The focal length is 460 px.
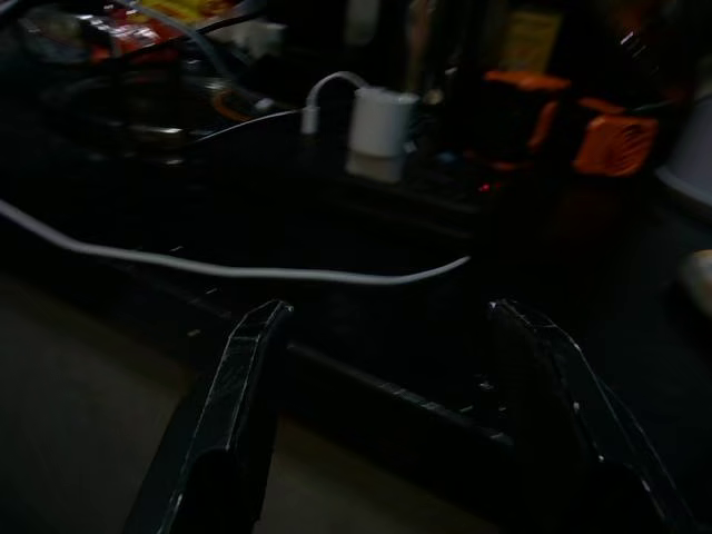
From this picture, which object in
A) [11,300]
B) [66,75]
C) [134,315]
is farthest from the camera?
[66,75]

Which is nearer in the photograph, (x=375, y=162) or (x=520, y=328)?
(x=520, y=328)

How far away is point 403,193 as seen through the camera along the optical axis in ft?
0.94

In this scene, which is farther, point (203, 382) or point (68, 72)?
point (68, 72)

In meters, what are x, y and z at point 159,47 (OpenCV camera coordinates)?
(-0.207, -0.223, 0.464)

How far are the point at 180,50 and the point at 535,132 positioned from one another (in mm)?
373

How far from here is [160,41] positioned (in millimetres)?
477

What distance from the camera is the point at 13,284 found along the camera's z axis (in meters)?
0.31

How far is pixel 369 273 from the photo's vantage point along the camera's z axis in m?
0.27

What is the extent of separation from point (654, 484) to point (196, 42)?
537mm

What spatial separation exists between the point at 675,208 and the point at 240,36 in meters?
0.52

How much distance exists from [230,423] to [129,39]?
534 mm

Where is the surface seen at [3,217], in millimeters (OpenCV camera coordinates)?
(-215, -27, 271)

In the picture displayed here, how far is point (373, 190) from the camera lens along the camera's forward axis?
292 mm

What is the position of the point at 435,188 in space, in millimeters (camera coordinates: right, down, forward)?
(49, -48, 292)

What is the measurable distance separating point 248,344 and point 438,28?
0.41 metres

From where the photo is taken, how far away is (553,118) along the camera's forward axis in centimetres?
45.3

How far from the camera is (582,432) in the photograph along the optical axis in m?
0.07

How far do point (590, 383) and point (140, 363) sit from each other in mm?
274

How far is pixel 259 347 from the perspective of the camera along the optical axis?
0.08 meters

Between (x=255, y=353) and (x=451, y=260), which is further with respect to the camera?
(x=451, y=260)

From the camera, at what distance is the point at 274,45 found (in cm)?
58.3

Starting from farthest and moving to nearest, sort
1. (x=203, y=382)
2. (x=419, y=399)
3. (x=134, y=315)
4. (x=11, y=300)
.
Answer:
(x=11, y=300) > (x=134, y=315) > (x=419, y=399) > (x=203, y=382)
